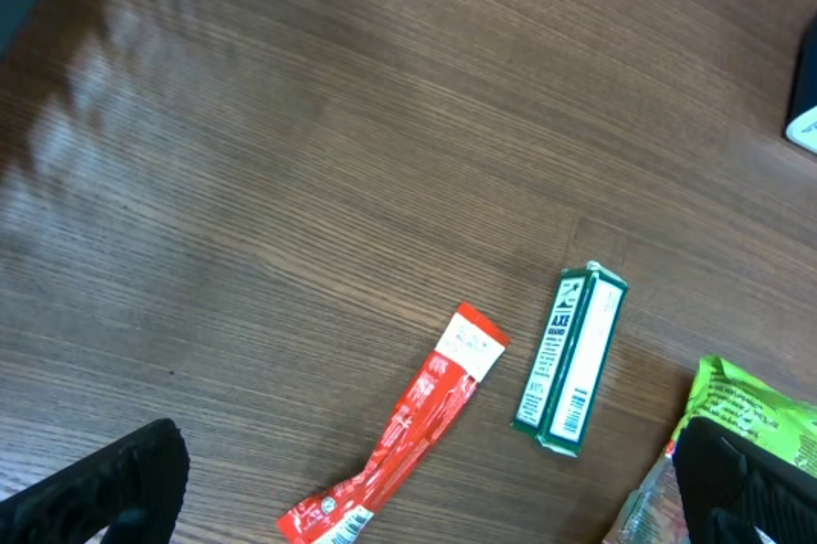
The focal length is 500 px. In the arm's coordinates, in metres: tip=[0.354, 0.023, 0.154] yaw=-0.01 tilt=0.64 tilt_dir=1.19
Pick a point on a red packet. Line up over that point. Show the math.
Red packet: pixel (326, 520)
Spot straight below the gripper: (347, 378)
Gap right in the picture ≈ -0.009 m
Gap up in the picture ≈ -0.066 m
Picture right, in the arm's axes = (cos(yaw), sin(yaw)) = (cos(-0.01), sin(-0.01)) = (1.000, -0.010)
Picture up, in the arm's axes = (-sin(yaw), cos(yaw)) = (0.010, 1.000)
Move = gap right × picture right + gap up × picture up = -0.009 × (1.000, -0.010) + (-0.066) × (0.010, 1.000) = (-0.010, -0.066) m
Target = tip + move = (0.354, 0.023) + (-0.010, -0.066) = (0.344, -0.043) m
Distance to move = √((-0.010)² + (-0.066)²) = 0.067 m
Lined up before moving (within 0.02 m)? 0.067 ≥ 0.02, so no
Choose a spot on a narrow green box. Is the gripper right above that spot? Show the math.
Narrow green box: pixel (576, 339)
Spot straight below the gripper: (347, 378)
Gap right in the picture ≈ 0.116 m
Gap up in the picture ≈ 0.021 m
Picture right, in the arm's axes = (cos(yaw), sin(yaw)) = (cos(-0.01), sin(-0.01)) = (1.000, -0.010)
Picture up, in the arm's axes = (-sin(yaw), cos(yaw)) = (0.010, 1.000)
Move = gap right × picture right + gap up × picture up = 0.116 × (1.000, -0.010) + 0.021 × (0.010, 1.000) = (0.116, 0.020) m
Target = tip + move = (0.354, 0.023) + (0.116, 0.020) = (0.470, 0.043) m
Distance to move = √(0.116² + 0.020²) = 0.118 m
Lined up (within 0.02 m)? 0.118 ≥ 0.02, so no
